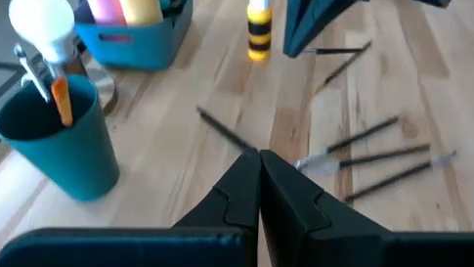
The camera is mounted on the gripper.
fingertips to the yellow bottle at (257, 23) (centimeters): 35.2
